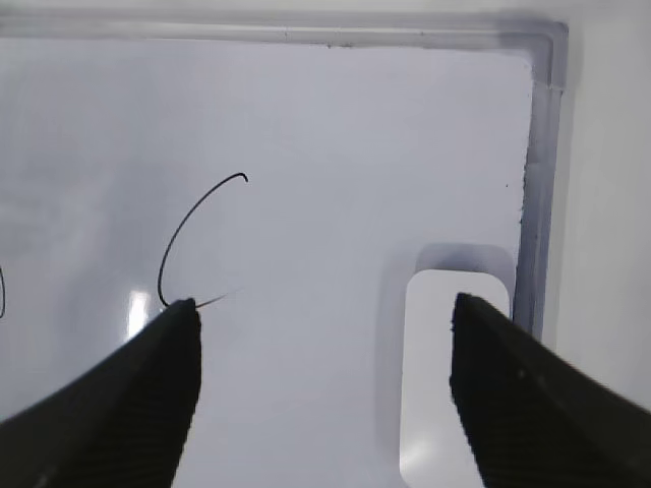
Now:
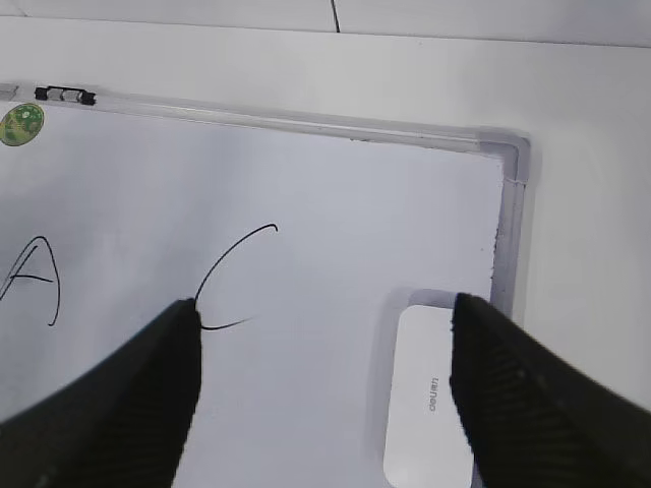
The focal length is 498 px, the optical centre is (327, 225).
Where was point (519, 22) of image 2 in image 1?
out of view
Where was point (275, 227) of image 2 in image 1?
[244, 176]
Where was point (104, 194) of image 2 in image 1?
[32, 148]
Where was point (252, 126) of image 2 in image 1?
[200, 39]
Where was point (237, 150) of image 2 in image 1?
[185, 75]
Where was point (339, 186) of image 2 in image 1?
[319, 114]
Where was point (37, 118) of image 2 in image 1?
out of view
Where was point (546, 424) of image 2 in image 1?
on the gripper
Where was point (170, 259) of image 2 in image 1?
[124, 225]
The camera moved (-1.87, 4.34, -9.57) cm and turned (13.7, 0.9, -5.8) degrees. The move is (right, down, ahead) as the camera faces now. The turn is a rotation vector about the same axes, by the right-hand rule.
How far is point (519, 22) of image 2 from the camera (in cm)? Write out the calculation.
In image 1: out of view, so can't triangulate
Estimated depth ≈ 48.0 cm
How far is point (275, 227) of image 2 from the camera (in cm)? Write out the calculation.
In image 1: (244, 176)
Lens distortion: small
With the camera's turn undone = (244, 176) rotated by (-13.7, -0.9, 5.8) degrees = (235, 287)
Disparity in y = 287 - 227 = 60 px
Pixels from centre = 287 - 225 = 62 px
Depth = (focal length · move down - pixels from centre · move ahead) / disparity = (498 · 4.34 - 62 · (-9.57)) / 60 = (2161.32 - (-593.34)) / 60 = 2754.66 / 60 = 45.9 cm
